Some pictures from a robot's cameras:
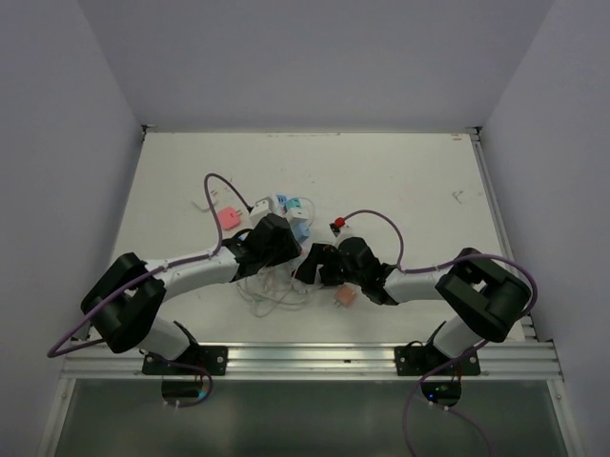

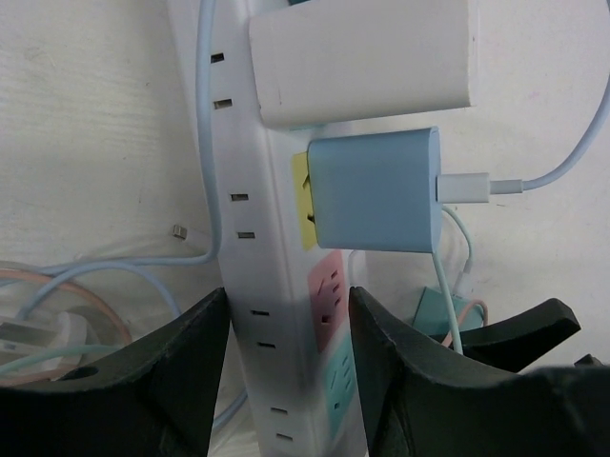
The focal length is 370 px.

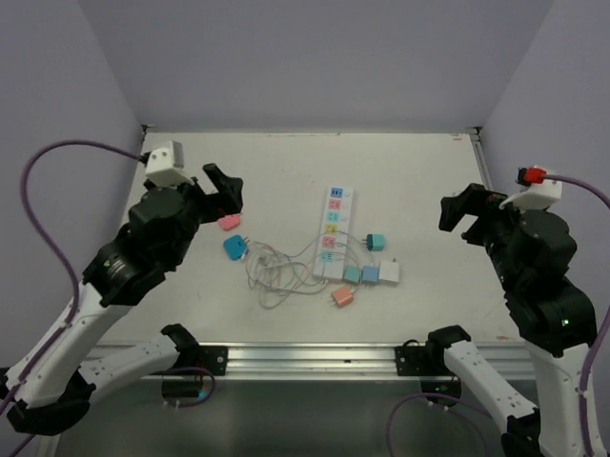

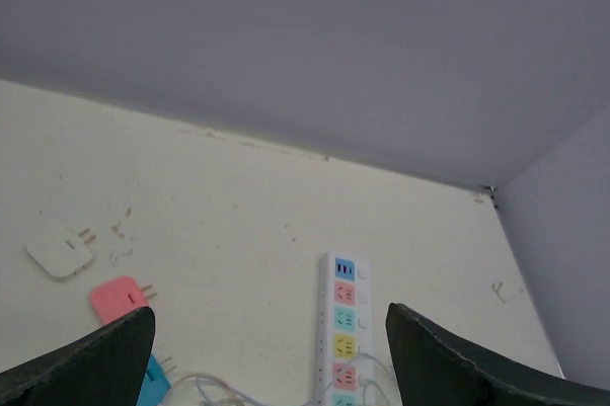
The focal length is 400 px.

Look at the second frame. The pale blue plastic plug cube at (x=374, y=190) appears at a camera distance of 4.7 in.
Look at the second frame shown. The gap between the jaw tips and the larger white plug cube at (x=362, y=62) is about 3.5 in.
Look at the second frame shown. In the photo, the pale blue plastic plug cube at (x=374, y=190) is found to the right of the gripper.
